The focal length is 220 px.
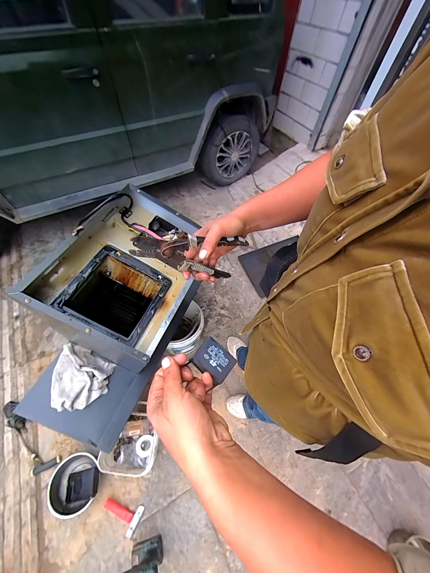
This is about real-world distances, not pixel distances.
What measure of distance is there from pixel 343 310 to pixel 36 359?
1.657m

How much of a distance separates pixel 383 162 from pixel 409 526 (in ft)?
4.513

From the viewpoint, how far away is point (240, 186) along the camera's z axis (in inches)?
73.12

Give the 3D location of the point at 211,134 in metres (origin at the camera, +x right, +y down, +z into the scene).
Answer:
(-0.024, -1.150, 1.633)

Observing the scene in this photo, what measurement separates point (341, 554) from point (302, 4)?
7.340 feet

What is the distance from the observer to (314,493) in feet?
3.003

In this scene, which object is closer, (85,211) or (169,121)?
(169,121)

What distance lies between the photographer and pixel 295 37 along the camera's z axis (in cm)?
136.3

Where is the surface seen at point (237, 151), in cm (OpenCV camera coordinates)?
(18.7, -115.0, 183.4)

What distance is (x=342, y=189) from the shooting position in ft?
0.669

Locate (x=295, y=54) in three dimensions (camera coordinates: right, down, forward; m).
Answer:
(0.531, -1.530, 1.420)

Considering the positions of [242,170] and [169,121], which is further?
[242,170]

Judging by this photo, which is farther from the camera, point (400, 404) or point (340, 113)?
point (340, 113)

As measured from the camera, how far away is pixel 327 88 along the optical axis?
1.703m

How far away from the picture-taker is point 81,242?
55.2cm

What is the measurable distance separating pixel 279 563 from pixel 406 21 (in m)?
2.417

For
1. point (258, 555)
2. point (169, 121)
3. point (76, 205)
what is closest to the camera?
point (258, 555)

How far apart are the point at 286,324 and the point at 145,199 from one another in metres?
0.547

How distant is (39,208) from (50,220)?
0.219m

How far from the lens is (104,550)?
33.84 inches

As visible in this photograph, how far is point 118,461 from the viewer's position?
92.2 cm

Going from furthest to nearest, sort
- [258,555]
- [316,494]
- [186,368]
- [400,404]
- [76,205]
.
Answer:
[76,205], [316,494], [186,368], [258,555], [400,404]

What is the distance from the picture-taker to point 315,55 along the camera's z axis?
149.8cm
